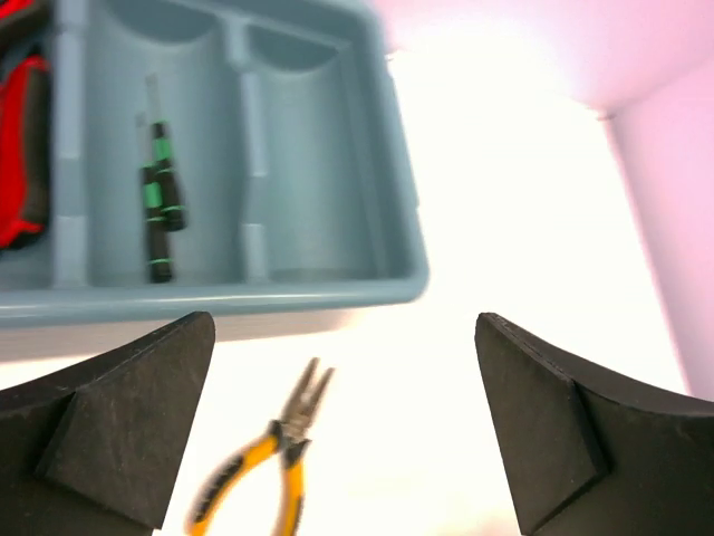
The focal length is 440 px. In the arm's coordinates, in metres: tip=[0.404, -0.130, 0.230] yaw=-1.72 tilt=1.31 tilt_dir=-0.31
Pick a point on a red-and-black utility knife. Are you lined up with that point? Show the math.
Red-and-black utility knife: at (26, 88)
Spot straight below the gripper: (206, 392)
Gap right in the image ≈ -0.152 m
Gap up in the image ≈ 0.186 m
Image right, in the arm's axes = (cos(yaw), sin(yaw)) = (cos(-1.72), sin(-1.72)) = (-0.149, -0.989)
Image up, in the arm's axes = (-sin(yaw), cos(yaw)) = (0.989, -0.149)
Move = gap right · image right + gap up · image up = -0.152 · (-0.149, -0.989) + 0.186 · (0.989, -0.149) = (0.207, 0.123) m
New position = tip + move = (0.404, -0.130) + (0.207, 0.123) = (0.611, -0.007) m
Distance to move = √(0.207² + 0.123²) = 0.241 m
Lined up (within 0.02 m)? 0.241 ≥ 0.02, so no
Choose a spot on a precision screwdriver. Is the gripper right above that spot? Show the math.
Precision screwdriver: at (174, 211)
Spot straight below the gripper: (206, 392)
Gap right in the image ≈ -0.045 m
Gap up in the image ≈ 0.134 m
Image right, in the arm's axes = (cos(yaw), sin(yaw)) = (cos(-1.72), sin(-1.72)) = (-0.149, -0.989)
Image up, in the arm's axes = (-sin(yaw), cos(yaw)) = (0.989, -0.149)
Move = gap right · image right + gap up · image up = -0.045 · (-0.149, -0.989) + 0.134 · (0.989, -0.149) = (0.139, 0.025) m
New position = tip + move = (0.404, -0.130) + (0.139, 0.025) = (0.543, -0.105) m
Distance to move = √(0.139² + 0.025²) = 0.141 m
Lined up (within 0.02 m)? 0.141 ≥ 0.02, so no
